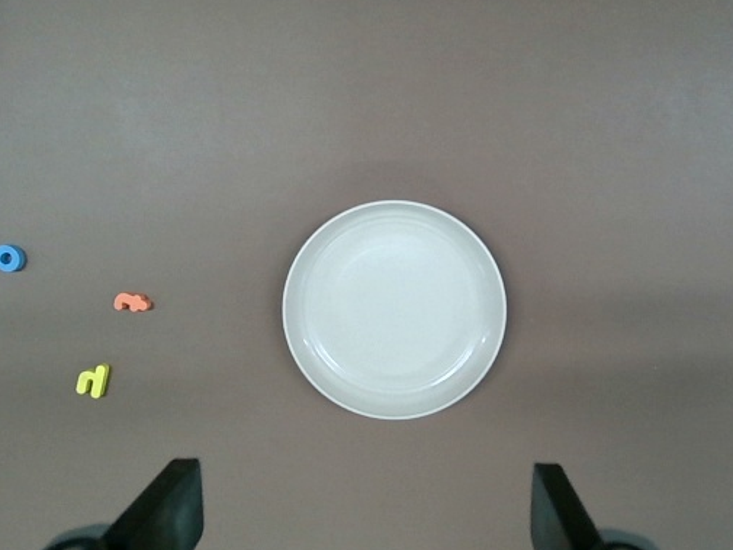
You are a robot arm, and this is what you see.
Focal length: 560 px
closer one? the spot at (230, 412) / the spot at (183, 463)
The spot at (183, 463)
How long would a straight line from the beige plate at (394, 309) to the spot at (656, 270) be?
0.243m
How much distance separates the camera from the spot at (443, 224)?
0.489m
